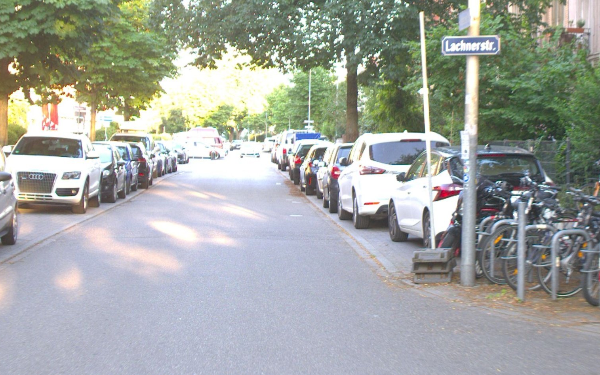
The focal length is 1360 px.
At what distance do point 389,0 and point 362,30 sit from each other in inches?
55.8

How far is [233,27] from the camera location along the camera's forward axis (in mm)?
39485

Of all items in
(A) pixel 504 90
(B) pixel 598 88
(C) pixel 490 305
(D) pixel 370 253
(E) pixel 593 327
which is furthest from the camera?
(A) pixel 504 90

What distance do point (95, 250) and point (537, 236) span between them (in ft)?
23.0

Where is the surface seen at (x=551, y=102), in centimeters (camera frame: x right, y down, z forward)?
(577, -193, 3112)

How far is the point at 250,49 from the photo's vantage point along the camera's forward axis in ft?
130

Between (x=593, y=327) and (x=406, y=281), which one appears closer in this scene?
(x=593, y=327)

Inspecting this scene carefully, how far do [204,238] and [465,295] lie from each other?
731 centimetres

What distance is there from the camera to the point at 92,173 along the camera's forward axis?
27808 millimetres

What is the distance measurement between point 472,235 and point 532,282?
1.37 metres

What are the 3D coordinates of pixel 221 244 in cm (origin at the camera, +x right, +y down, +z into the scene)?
(-111, 81, 1924)

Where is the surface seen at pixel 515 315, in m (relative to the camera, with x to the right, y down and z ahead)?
(2.01, 1.18, 12.67)

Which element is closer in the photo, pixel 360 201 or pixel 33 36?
pixel 360 201

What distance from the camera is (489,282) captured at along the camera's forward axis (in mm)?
15218

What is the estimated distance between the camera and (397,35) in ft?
128

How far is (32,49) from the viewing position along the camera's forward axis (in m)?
29.6

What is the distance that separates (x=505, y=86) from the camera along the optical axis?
1289 inches

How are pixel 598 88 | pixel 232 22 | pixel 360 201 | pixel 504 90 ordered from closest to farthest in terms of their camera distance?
pixel 360 201 < pixel 598 88 < pixel 504 90 < pixel 232 22

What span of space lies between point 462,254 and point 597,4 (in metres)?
33.3

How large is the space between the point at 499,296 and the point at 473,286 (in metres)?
0.85

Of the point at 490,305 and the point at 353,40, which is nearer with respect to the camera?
the point at 490,305

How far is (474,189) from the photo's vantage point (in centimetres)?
1463

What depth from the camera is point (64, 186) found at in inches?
1077
